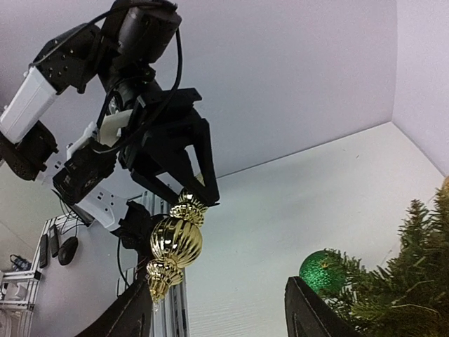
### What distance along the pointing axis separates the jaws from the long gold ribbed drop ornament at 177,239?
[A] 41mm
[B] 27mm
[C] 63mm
[C] 63mm

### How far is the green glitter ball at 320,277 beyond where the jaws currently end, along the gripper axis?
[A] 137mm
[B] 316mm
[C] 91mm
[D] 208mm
[A] 137mm

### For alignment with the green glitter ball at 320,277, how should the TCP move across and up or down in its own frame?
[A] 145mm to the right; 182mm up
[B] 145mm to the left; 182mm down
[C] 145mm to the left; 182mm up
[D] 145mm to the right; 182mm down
[D] 145mm to the right; 182mm down

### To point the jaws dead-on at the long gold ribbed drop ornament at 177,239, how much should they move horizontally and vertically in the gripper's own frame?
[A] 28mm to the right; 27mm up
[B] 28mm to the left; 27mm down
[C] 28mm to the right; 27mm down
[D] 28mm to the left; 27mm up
[B] 28mm to the left; 27mm down

